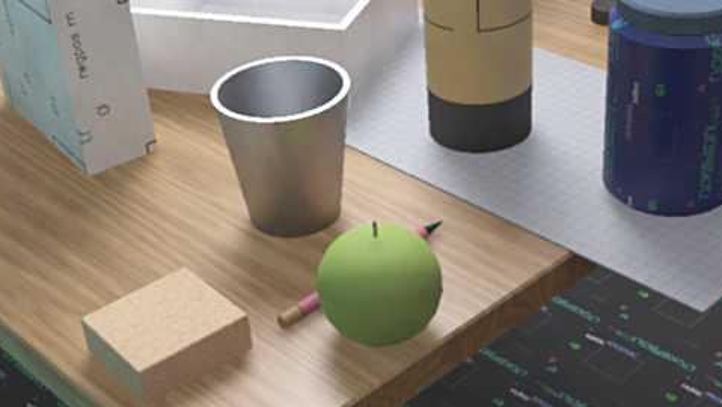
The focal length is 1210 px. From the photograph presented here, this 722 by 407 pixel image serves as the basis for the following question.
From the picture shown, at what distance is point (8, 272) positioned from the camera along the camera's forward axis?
791 mm

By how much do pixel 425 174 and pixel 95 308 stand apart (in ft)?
0.820

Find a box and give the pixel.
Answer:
[55, 3]

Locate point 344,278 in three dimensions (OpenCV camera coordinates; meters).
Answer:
(-0.009, 0.041, 0.664)

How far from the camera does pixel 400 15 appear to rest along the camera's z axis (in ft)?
3.351

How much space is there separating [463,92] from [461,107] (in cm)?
1.2

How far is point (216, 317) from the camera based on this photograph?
0.691 metres

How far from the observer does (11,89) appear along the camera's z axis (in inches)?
38.59

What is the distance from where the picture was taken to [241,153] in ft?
2.510

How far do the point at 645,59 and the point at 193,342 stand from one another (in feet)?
1.032

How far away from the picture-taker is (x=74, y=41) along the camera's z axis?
837 millimetres

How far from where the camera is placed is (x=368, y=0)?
0.946 m

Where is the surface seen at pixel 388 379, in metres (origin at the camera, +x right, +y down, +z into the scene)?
(0.015, 0.098, 0.676)

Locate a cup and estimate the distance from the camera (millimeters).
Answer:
(287,151), 753 millimeters

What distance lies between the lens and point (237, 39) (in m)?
0.944
